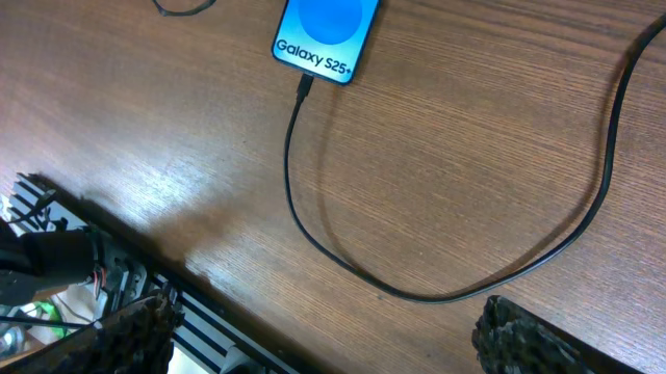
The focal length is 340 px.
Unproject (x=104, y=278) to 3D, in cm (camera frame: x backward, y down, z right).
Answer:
(-38.3, 10.7, -25.8)

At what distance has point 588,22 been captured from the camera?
0.791ft

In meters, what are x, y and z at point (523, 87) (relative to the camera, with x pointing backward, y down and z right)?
(-0.255, -0.075, 0.148)

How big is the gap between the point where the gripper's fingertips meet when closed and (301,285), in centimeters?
23.5

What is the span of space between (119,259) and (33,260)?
73mm

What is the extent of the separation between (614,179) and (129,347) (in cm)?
29.1

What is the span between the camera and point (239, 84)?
359mm

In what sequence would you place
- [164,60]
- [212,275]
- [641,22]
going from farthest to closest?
[164,60]
[212,275]
[641,22]

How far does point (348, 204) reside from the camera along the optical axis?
30.6cm

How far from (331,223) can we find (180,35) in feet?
0.95

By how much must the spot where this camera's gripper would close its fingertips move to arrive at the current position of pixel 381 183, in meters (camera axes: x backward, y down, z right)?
(-0.200, -0.037, 0.045)

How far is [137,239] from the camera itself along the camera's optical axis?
1.339 feet

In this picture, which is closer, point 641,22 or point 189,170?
point 641,22

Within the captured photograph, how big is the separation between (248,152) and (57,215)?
28.4cm

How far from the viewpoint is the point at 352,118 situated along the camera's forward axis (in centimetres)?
30.8

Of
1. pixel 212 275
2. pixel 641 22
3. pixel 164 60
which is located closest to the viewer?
pixel 641 22

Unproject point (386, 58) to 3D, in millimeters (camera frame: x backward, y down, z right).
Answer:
(-298, -113, 50)

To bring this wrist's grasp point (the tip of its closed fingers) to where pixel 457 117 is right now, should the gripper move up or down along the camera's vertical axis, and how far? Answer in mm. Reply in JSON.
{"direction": "up", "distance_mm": 90}

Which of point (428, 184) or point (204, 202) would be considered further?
point (204, 202)

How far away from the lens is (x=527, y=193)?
0.25 metres

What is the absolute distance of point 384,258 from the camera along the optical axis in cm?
29.1

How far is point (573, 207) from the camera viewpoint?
0.24m

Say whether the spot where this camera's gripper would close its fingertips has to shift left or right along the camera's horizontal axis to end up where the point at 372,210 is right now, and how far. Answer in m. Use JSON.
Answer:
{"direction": "right", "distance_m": 0.037}

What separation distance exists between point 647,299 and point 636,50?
0.17 meters

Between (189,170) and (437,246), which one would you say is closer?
(437,246)

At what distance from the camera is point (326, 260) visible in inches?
12.29
